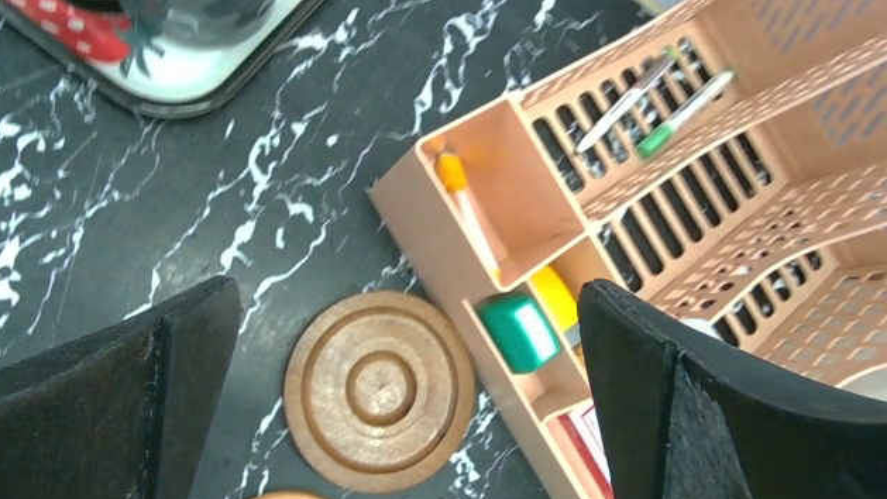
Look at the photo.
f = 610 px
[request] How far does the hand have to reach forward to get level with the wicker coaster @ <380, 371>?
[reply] 2.9 inches
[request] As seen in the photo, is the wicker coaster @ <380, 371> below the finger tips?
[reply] yep
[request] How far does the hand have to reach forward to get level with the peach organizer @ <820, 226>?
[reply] 6.1 inches
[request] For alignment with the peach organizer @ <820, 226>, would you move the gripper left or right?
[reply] right
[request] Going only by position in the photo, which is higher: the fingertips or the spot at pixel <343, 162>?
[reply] the spot at pixel <343, 162>
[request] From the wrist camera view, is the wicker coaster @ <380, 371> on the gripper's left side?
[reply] yep
